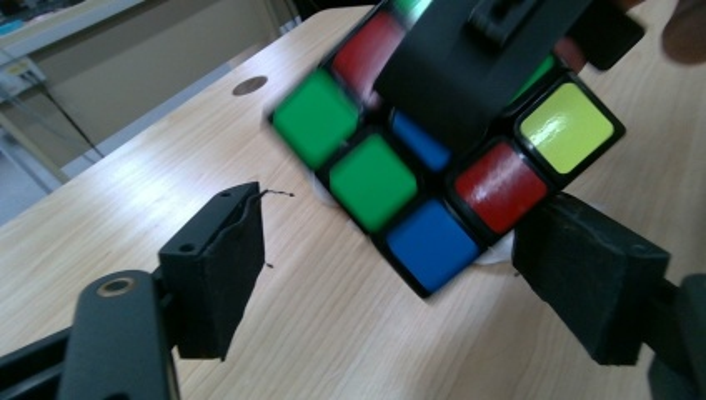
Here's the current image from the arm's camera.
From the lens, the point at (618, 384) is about 136mm away.
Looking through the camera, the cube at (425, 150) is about 91mm away.
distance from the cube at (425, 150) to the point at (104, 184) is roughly 402mm
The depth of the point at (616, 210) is 190mm.
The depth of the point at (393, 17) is 88mm.
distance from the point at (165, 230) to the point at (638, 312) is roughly 300mm
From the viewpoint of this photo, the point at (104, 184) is 379mm away.
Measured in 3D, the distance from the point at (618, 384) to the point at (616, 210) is 92mm.
